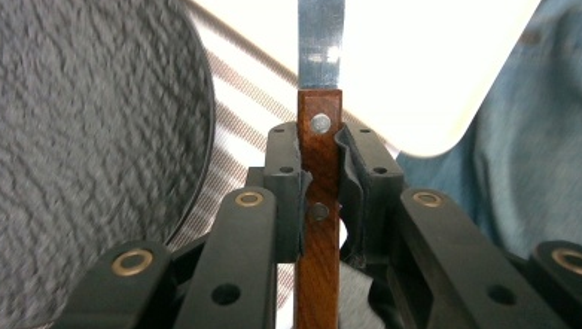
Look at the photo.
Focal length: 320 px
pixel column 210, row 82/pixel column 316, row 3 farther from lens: pixel column 210, row 82
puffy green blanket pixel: no puffy green blanket visible
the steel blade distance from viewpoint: 9 cm
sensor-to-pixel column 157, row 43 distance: 17 cm
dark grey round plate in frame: yes
